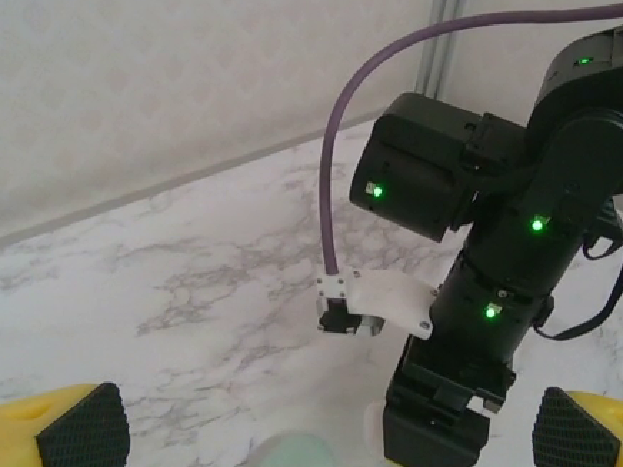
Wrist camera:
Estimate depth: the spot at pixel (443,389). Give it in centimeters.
30.8cm

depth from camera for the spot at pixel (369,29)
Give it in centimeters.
77.3cm

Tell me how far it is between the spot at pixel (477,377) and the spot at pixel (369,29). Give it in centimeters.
58.9cm

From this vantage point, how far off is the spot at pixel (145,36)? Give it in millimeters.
555mm

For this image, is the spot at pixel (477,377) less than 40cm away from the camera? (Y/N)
Y

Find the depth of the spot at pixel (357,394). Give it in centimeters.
43.7cm

